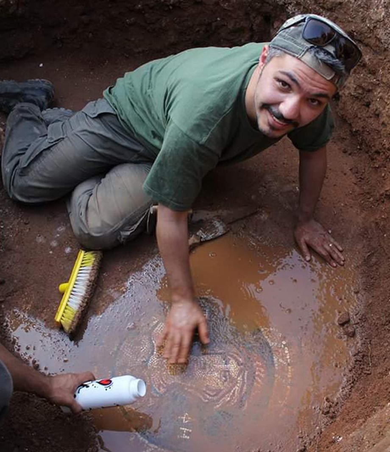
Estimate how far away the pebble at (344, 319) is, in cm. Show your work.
Edge pixels: (343, 312), (343, 326)
True span parallel to the image plane: about 5.4 cm
Span in the image = 326 - 312 = 14 px
Focal length: about 560 px
Depth = focal length * true span / span in the image = 560 * 5.4 / 14 = 216.0 cm
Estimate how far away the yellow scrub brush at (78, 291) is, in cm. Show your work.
Edge pixels: (100, 250), (66, 333)
True span parallel to the image plane: about 34.8 cm
Span in the image = sqrt((100 - 66)^2 + (333 - 250)^2) = 90 px
Depth = focal length * true span / span in the image = 560 * 34.8 / 90 = 216.5 cm
